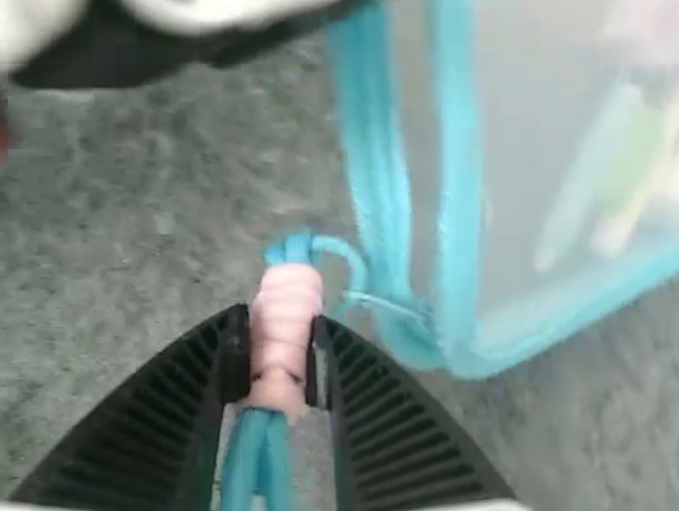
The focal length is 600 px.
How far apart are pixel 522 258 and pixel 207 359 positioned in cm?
15.7

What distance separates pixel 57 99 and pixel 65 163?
21mm

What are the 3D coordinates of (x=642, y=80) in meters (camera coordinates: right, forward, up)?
(0.120, 0.240, 0.069)

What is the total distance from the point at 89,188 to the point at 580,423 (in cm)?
21.0

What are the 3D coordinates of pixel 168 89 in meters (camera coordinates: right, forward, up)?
(-0.059, 0.202, 0.057)

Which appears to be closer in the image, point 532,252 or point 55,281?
point 55,281

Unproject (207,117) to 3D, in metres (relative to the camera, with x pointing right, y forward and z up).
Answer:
(-0.046, 0.206, 0.048)

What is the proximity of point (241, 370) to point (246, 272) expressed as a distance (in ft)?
0.318

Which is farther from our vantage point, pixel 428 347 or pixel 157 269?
pixel 428 347

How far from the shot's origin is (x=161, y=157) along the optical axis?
20.3 centimetres

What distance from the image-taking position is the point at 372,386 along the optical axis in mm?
111

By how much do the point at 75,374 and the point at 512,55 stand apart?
191 millimetres

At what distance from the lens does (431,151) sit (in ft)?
0.735

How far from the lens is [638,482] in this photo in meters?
0.258

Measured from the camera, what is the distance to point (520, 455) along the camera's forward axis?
24.5cm

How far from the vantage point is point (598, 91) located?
0.235 meters

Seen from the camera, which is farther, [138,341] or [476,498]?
[138,341]

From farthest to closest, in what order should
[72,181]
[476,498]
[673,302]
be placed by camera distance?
[673,302] > [72,181] > [476,498]

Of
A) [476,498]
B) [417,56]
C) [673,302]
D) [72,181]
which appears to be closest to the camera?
[476,498]

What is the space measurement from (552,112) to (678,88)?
0.060m

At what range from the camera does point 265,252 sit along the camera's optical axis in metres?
0.214

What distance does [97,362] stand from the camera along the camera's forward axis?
20.5 cm

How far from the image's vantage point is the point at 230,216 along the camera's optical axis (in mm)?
210
